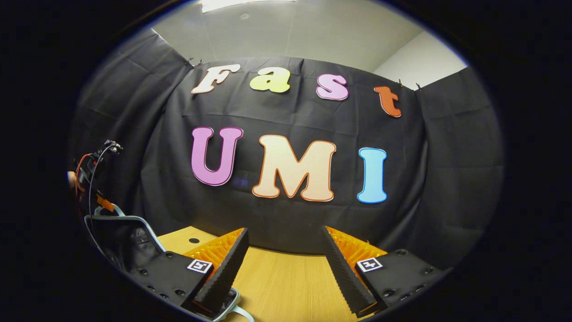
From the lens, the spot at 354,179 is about 0.613 metres away.
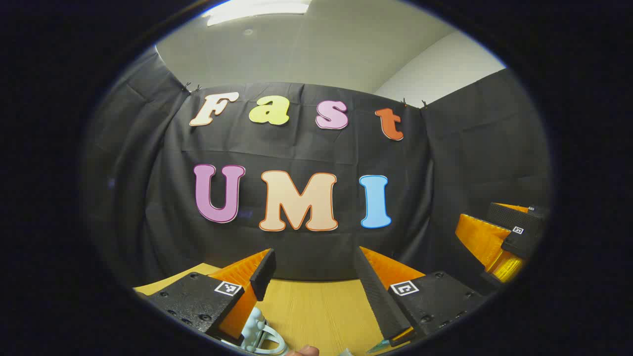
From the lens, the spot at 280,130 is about 0.702 metres away.
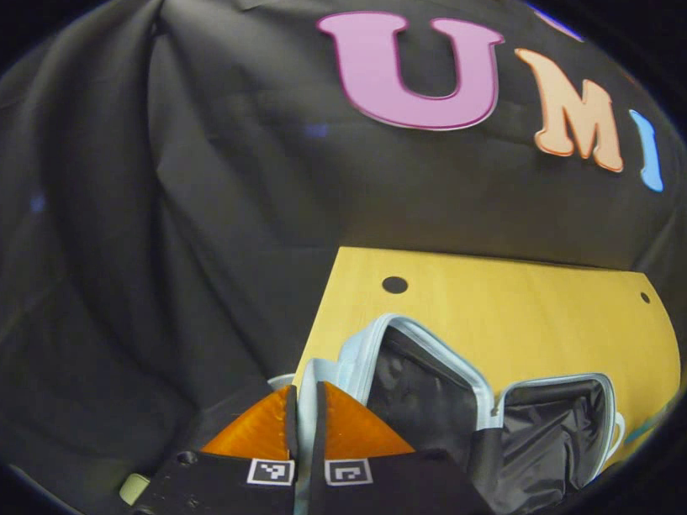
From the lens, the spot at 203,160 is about 0.516 metres away.
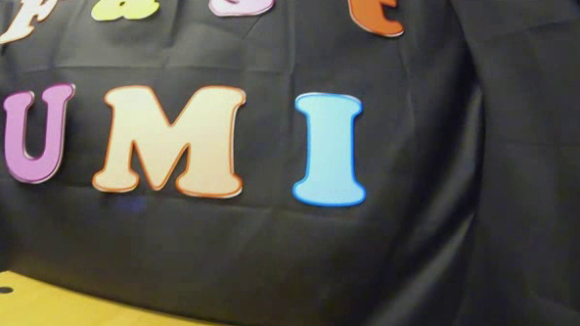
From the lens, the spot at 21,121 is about 0.629 metres away.
